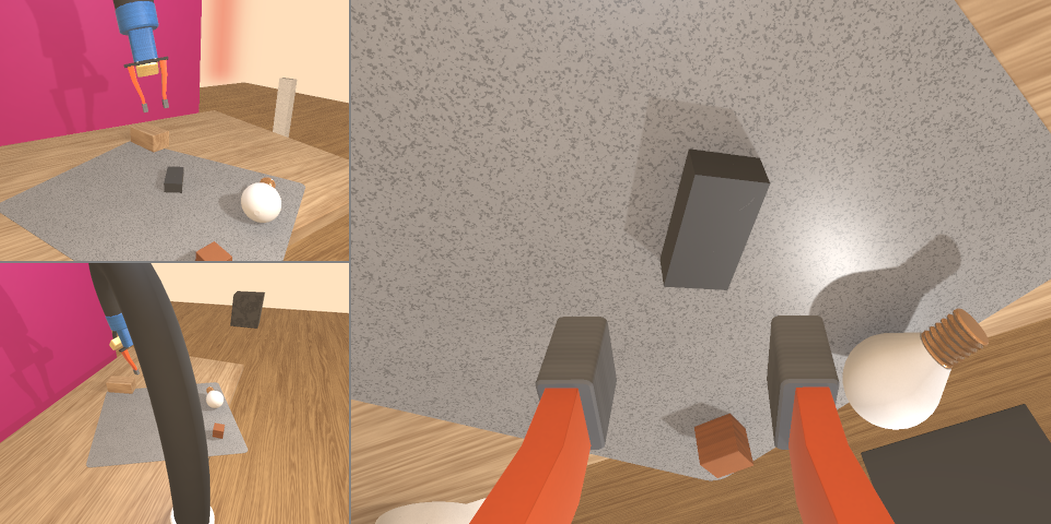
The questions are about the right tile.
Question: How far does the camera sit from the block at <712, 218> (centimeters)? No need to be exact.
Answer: It's about 23cm away.

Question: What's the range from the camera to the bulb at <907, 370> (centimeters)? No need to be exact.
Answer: Estimated at 30cm.

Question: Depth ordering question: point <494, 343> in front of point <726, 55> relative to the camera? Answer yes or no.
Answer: No

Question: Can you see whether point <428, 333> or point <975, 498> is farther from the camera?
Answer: It would be point <975, 498>.

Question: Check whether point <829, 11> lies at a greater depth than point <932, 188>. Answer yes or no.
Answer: No

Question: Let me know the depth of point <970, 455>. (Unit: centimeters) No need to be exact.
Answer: Around 231cm.

